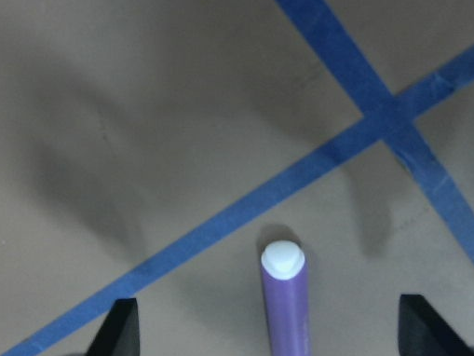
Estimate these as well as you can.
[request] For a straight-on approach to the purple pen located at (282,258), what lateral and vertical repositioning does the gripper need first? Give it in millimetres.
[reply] 5 mm right and 21 mm up, then it's aligned.
